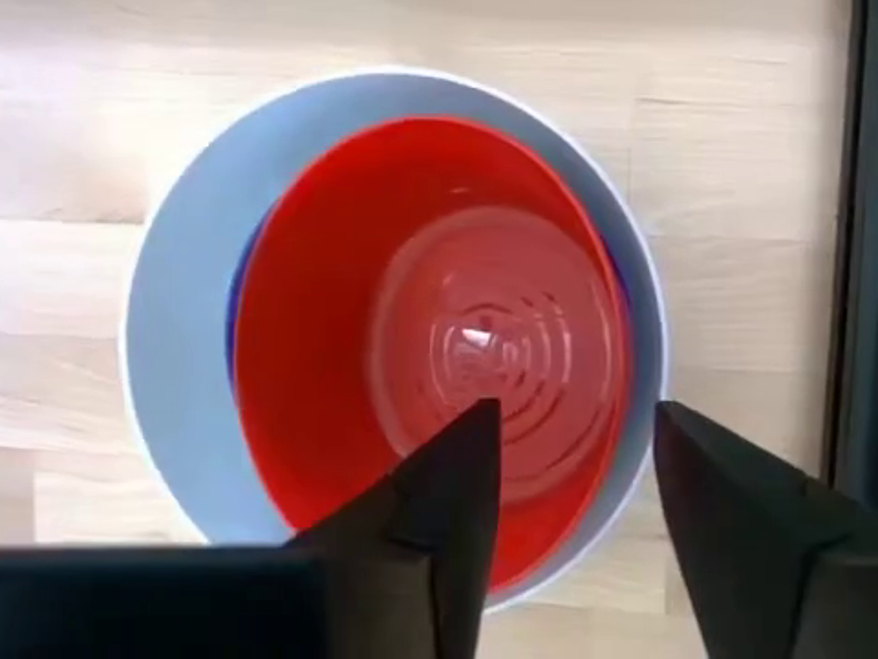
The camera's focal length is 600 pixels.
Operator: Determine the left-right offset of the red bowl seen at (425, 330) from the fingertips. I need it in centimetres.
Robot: 4.8 centimetres left
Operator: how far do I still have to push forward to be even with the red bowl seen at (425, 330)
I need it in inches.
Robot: 4.0 inches
